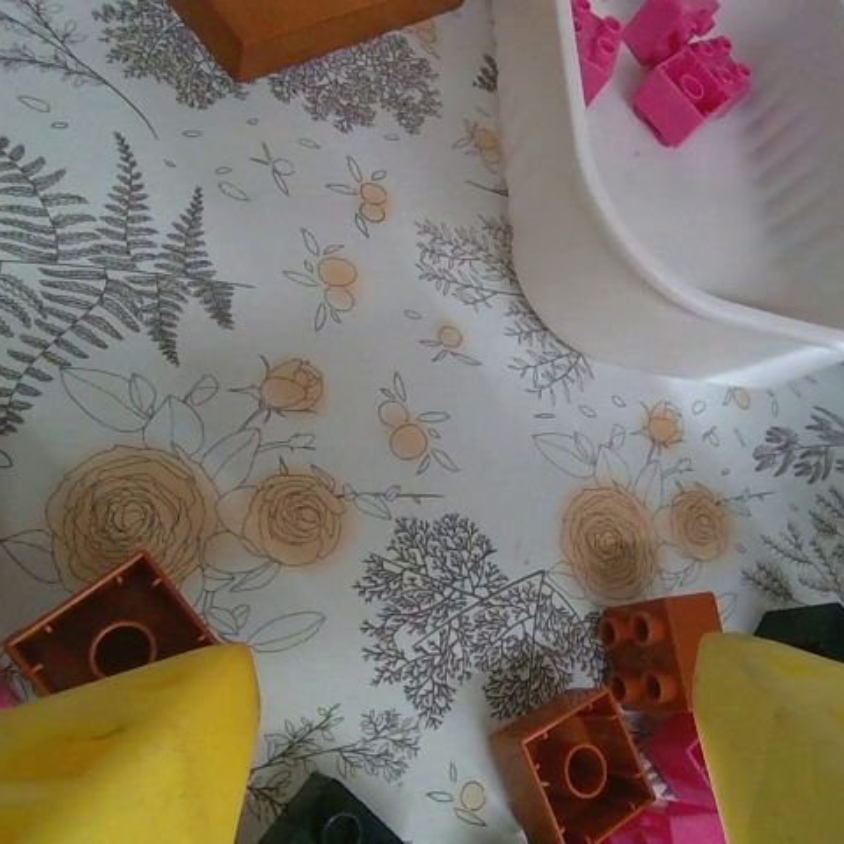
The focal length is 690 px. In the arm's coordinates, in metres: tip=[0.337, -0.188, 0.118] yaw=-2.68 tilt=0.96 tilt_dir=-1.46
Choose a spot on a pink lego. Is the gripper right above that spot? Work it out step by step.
Pink lego: pixel (646, 43)
Spot straight below the gripper: (308, 702)
Error right in the image ≈ 0.133 m
Error up in the image ≈ 0.291 m
Image right, in the arm's axes = (cos(yaw), sin(yaw)) = (cos(-2.68), sin(-2.68)) = (-0.895, -0.445)
Image up, in the arm's axes = (-sin(yaw), cos(yaw)) = (0.445, -0.895)
Move = error right × image right + error up × image up = 0.133 × (-0.895, -0.445) + 0.291 × (0.445, -0.895) = (0.010, -0.320) m
Target = tip + move = (0.337, -0.188) + (0.010, -0.320) = (0.347, -0.508) m
Length of the move = √(0.010² + (-0.320)²) = 0.320 m
Lined up (within 0.02 m)? 0.320 ≥ 0.02, so no
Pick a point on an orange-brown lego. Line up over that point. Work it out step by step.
Orange-brown lego: pixel (568, 760)
Spot straight below the gripper: (308, 702)
Error right in the image ≈ 0.065 m
Error up in the image ≈ -0.016 m
Image right, in the arm's axes = (cos(yaw), sin(yaw)) = (cos(-2.68), sin(-2.68)) = (-0.895, -0.445)
Image up, in the arm's axes = (-sin(yaw), cos(yaw)) = (0.445, -0.895)
Move = error right × image right + error up × image up = 0.065 × (-0.895, -0.445) + (-0.016) × (0.445, -0.895) = (-0.065, -0.015) m
Target = tip + move = (0.337, -0.188) + (-0.065, -0.015) = (0.272, -0.203) m
Length of the move = √((-0.065)² + (-0.015)²) = 0.067 m
Lined up to begin with (within 0.02 m)? 0.067 ≥ 0.02, so no
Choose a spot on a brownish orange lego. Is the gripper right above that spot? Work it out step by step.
Brownish orange lego: pixel (651, 637)
Spot straight below the gripper: (308, 702)
Error right in the image ≈ 0.091 m
Error up in the image ≈ 0.016 m
Image right, in the arm's axes = (cos(yaw), sin(yaw)) = (cos(-2.68), sin(-2.68)) = (-0.895, -0.445)
Image up, in the arm's axes = (-sin(yaw), cos(yaw)) = (0.445, -0.895)
Move = error right × image right + error up × image up = 0.091 × (-0.895, -0.445) + 0.016 × (0.445, -0.895) = (-0.074, -0.055) m
Target = tip + move = (0.337, -0.188) + (-0.074, -0.055) = (0.263, -0.243) m
Length of the move = √((-0.074)² + (-0.055)²) = 0.092 m
Lined up (within 0.02 m)? 0.092 ≥ 0.02, so no
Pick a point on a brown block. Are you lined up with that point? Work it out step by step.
Brown block: pixel (255, 36)
Spot straight below the gripper: (308, 702)
Error right in the image ≈ -0.040 m
Error up in the image ≈ 0.201 m
Image right, in the arm's axes = (cos(yaw), sin(yaw)) = (cos(-2.68), sin(-2.68)) = (-0.895, -0.445)
Image up, in the arm's axes = (-sin(yaw), cos(yaw)) = (0.445, -0.895)
Move = error right × image right + error up × image up = -0.040 × (-0.895, -0.445) + 0.201 × (0.445, -0.895) = (0.125, -0.162) m
Target = tip + move = (0.337, -0.188) + (0.125, -0.162) = (0.462, -0.350) m
Length of the move = √(0.125² + (-0.162)²) = 0.205 m
Lined up (within 0.02 m)? 0.205 ≥ 0.02, so no
